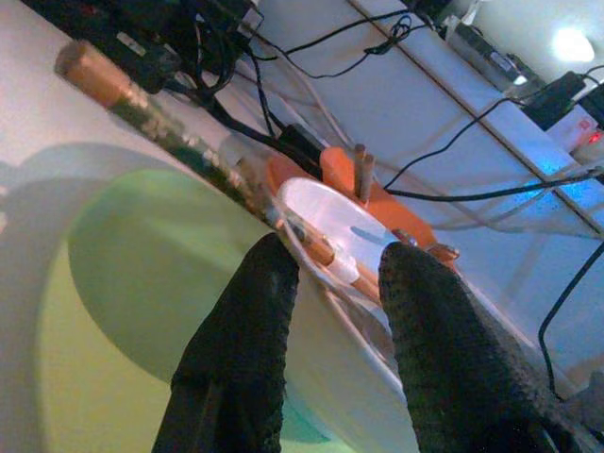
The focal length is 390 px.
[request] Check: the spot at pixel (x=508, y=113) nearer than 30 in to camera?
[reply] Yep.
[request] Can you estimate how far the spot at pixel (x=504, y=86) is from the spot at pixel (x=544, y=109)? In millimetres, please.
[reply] 122 mm.
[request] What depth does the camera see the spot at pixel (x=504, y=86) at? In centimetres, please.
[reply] 46.2 cm.
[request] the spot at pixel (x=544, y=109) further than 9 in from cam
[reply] Yep.
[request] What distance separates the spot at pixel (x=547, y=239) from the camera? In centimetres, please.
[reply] 50.5 cm.
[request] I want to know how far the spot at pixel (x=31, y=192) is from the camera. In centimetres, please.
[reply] 17.1 cm.
